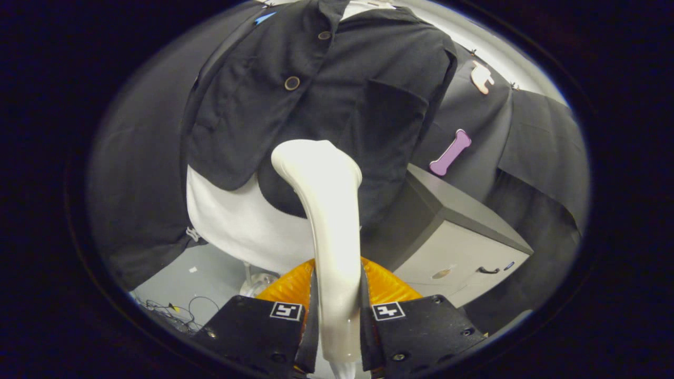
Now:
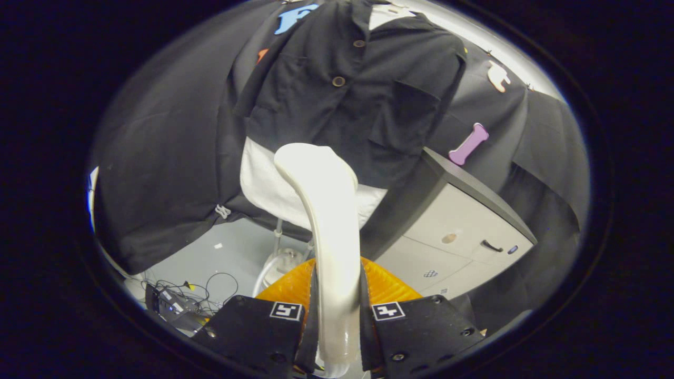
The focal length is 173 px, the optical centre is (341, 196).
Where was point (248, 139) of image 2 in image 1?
[189, 166]
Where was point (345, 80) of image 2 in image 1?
[300, 81]
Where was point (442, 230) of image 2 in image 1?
[433, 269]
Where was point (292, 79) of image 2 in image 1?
[235, 85]
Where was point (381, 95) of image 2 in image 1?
[349, 101]
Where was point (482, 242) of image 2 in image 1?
[478, 269]
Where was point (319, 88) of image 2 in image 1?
[267, 94]
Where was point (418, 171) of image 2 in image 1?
[402, 201]
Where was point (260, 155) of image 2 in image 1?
[200, 186]
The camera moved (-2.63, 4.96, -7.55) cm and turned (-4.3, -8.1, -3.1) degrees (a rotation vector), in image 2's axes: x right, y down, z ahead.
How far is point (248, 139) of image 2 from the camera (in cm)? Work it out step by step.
Match in image 1: (189, 166)
Lens distortion: too large to triangulate
Depth ≈ 31.1 cm
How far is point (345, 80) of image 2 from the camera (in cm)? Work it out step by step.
Match in image 1: (300, 81)
Lens distortion: too large to triangulate
Depth ≈ 23.5 cm
